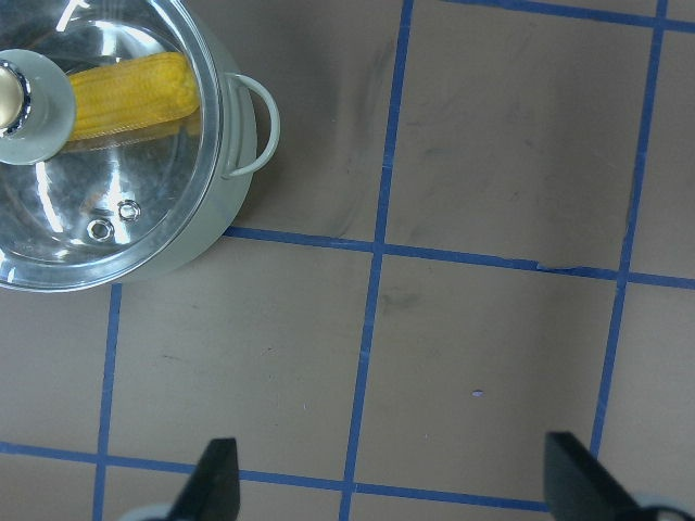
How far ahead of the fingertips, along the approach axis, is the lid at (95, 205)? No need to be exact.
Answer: Looks like 24 cm.
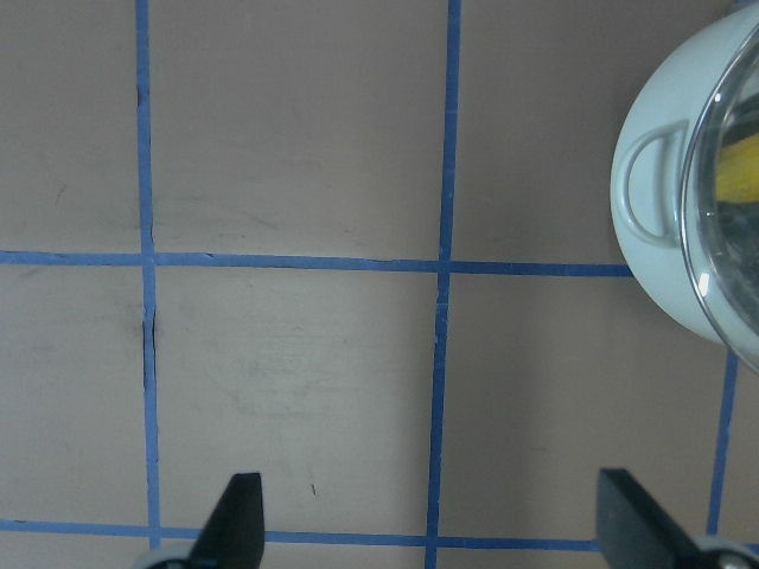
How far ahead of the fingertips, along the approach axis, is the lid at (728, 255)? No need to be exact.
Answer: Looks like 15 cm.
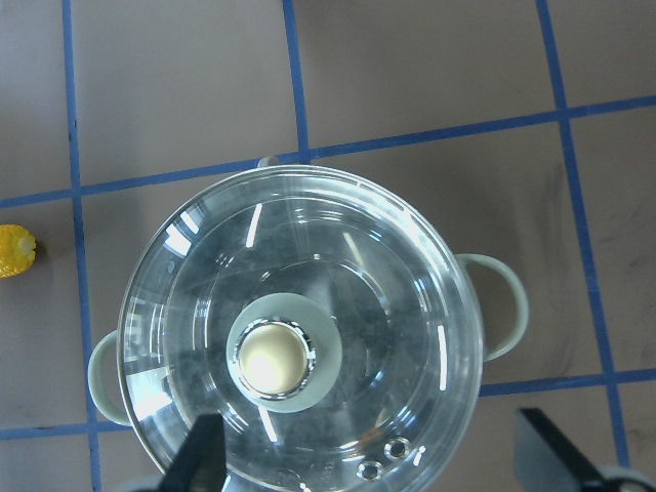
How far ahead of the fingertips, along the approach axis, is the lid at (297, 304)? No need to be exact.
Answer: Looks like 13 cm.
